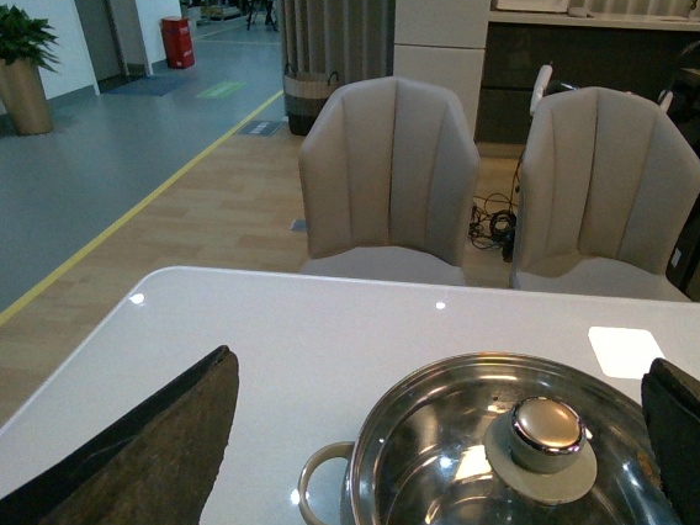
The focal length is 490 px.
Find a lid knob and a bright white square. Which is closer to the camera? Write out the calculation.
Lid knob: pixel (546, 429), depth: about 30.2 cm
Bright white square: pixel (625, 350), depth: about 67.3 cm
Compare the depths: 30.2 < 67.3
Closer: lid knob
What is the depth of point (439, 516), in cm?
40.1
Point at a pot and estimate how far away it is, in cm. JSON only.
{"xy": [576, 484], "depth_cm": 29.4}
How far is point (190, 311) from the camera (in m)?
0.71
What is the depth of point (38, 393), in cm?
56.2
